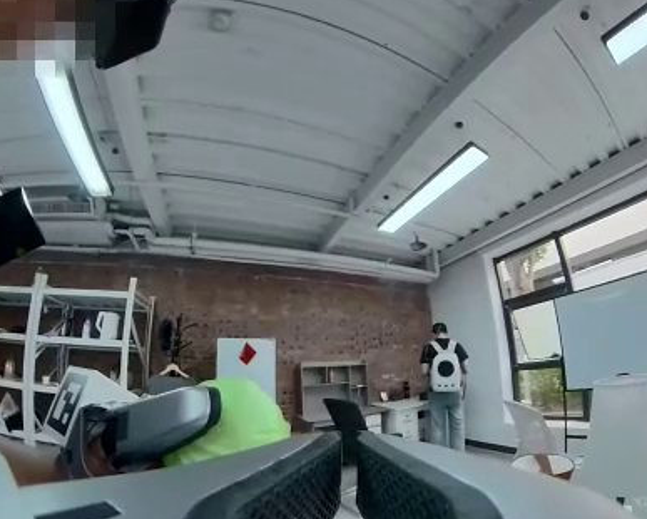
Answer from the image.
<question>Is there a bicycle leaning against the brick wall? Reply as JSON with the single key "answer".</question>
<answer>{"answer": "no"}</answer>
<question>Is the surface at (482, 404) located more distant from the camera compared to the surface at (462, 111)? Write 1 for yes and 0 for no.</question>
<answer>1</answer>
<question>Camera distance of the backpack @ (442, 374)? Answer in a sentence.</question>
<answer>The backpack @ (442, 374) is at a depth of 2.39 meters.</answer>
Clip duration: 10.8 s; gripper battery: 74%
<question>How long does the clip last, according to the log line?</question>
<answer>10.8 seconds</answer>
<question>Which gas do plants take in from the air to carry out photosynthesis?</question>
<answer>Plants take in carbon dioxide for photosynthesis.</answer>
<question>For this image, determine the depth of the surface at (515, 238). Answer in a sentence.</question>
<answer>The surface at (515, 238) sits 2.67 meters from the camera.</answer>
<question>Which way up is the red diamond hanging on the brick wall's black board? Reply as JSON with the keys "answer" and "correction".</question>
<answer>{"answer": "It stands on one corner", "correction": "The board behind the red diamond is white, not black"}</answer>
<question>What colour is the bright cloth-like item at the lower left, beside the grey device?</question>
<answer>It is bright lime green.</answer>
<question>Tell me which of the surface at (249, 166) and the surface at (213, 290) sits nearer to the lens. Answer in a sentence.</question>
<answer>Between the surface at (249, 166) and the surface at (213, 290), the lens is nearest to the surface at (249, 166).</answer>
